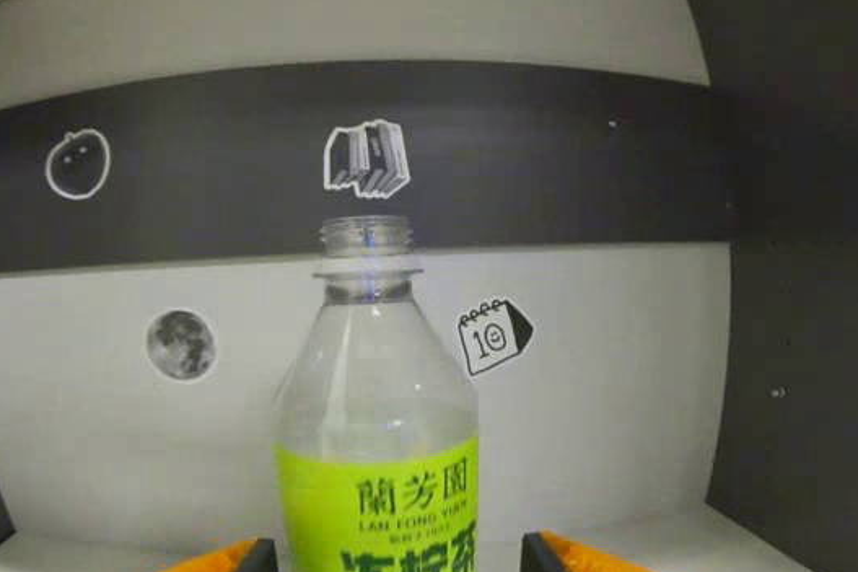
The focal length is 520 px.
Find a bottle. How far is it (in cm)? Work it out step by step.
Location: (375, 396)
Edges: (277, 463), (477, 463)
Size in the image = 477 - 277 = 200 px
True size ≈ 5.6 cm
Distance = focal length · true size / size in the image = 520 · 5.6 / 200 = 14.6 cm
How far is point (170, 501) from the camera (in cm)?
27.5
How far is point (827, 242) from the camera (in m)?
0.20
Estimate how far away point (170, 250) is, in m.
0.26
